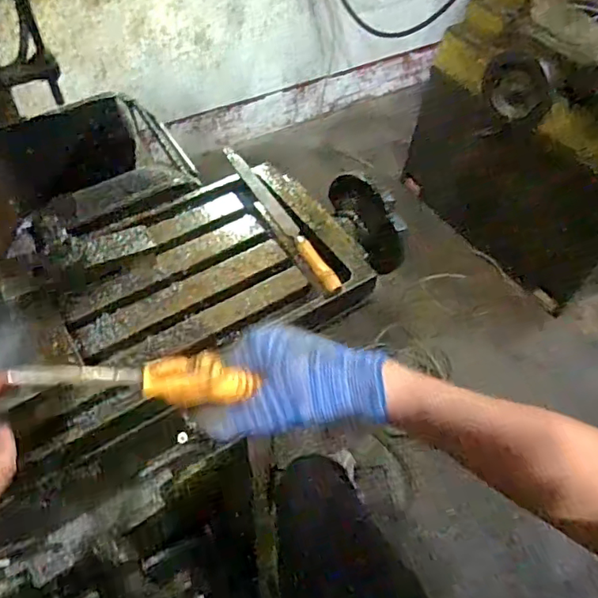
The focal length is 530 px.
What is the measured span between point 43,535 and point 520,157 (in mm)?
1517

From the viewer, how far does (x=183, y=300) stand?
582mm

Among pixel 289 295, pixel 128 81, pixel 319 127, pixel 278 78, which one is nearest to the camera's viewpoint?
pixel 289 295

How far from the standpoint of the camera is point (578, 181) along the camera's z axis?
4.949 ft

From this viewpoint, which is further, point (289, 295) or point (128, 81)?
point (128, 81)

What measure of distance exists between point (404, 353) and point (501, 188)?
633 mm

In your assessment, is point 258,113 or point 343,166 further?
point 343,166

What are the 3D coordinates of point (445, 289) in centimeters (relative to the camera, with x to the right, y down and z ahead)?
(50.3, -3.9, 186.7)

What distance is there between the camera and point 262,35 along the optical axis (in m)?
1.81

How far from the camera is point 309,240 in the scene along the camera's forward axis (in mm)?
638

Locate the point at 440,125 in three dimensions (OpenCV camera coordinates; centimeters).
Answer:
(47.1, -58.4, 175.3)

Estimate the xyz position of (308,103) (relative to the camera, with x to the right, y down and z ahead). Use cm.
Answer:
(4.0, -82.2, 215.3)

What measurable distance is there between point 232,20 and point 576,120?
1.11 meters

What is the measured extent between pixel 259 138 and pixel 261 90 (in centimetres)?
22.0

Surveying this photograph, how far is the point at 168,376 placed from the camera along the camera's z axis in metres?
0.34

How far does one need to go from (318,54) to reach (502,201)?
896 millimetres

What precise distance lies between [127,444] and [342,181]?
445 millimetres

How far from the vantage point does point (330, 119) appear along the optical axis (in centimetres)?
223.9

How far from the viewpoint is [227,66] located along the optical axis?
1.84m

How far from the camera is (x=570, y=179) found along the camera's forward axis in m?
1.52

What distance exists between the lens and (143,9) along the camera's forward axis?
151.4 cm

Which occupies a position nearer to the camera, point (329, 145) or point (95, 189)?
point (95, 189)

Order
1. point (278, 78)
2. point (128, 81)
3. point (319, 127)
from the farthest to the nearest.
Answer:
point (319, 127)
point (278, 78)
point (128, 81)
